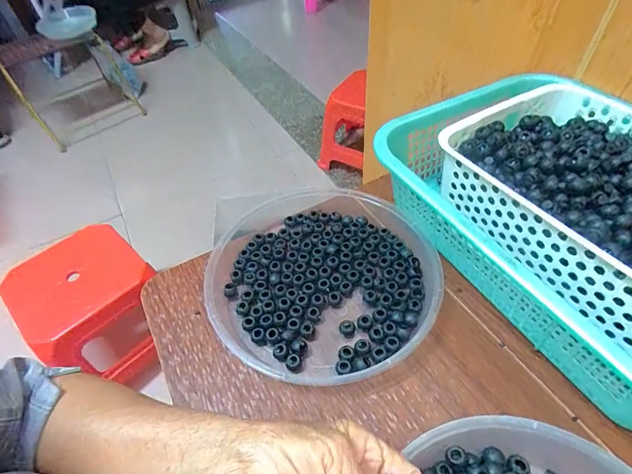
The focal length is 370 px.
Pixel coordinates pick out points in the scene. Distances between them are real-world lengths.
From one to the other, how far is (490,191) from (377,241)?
0.439 ft

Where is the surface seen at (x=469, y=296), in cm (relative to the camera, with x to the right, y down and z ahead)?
(16.4, 6.4, 39.2)

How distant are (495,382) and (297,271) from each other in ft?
0.71

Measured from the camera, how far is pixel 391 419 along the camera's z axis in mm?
317

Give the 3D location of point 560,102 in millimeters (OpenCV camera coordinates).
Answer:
(299, -165, 450)

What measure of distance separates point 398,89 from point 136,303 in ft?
3.18

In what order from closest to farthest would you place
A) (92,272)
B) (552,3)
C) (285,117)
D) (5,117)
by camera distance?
(552,3)
(92,272)
(285,117)
(5,117)

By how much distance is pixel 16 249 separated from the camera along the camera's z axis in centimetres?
133.0

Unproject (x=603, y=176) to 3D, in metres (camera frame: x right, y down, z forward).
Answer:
(0.270, -0.057, 0.346)

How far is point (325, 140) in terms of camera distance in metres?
1.39

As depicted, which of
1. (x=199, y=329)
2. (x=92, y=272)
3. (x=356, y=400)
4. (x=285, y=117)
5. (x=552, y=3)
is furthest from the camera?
(x=285, y=117)

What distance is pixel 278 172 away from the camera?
5.768ft

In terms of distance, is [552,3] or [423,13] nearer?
[552,3]

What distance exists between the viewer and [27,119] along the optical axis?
2.15 m

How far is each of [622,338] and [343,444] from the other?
0.25 m

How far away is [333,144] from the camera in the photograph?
139.5 centimetres

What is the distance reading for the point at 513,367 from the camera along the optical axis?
339mm

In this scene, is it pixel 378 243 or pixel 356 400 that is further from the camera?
pixel 378 243

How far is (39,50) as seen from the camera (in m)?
2.20

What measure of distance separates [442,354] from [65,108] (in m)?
2.71

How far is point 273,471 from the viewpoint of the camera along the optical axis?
0.648 ft

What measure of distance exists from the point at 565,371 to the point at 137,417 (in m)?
0.34

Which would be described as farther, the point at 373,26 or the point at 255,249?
the point at 373,26
